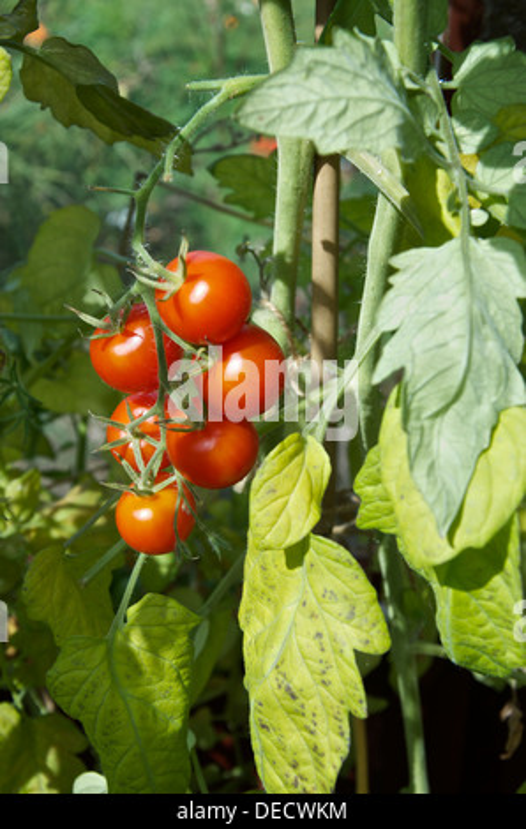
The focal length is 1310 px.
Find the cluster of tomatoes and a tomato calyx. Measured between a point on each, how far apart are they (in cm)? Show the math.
Cluster of tomatoes: at (210, 395), depth ~ 44.5 cm
Tomato calyx: at (175, 274), depth ~ 42.3 cm
Offset in the image plane ~ 4.0 cm
Depth offset = 44.5 - 42.3 = 2.2 cm
Distance = sqrt(offset in the image plane**2 + depth offset**2) = sqrt(4.0**2 + 2.2**2) = 4.6 cm
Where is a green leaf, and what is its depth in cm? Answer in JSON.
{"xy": [306, 658], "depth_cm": 44.1}
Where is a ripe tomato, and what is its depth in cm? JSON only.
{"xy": [207, 300], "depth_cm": 42.3}
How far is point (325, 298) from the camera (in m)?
0.487
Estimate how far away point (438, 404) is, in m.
0.369
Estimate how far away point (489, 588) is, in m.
0.405
